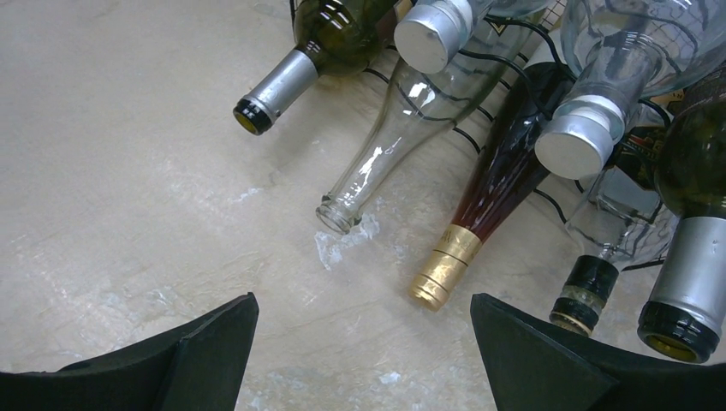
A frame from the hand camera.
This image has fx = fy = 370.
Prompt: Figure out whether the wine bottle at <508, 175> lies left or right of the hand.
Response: right

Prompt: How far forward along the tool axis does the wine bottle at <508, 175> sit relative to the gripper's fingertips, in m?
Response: about 0.146 m

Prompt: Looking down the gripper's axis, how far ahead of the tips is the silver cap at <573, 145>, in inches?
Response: about 2.6 in

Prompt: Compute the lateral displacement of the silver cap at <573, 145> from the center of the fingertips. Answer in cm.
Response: 10.1 cm to the right

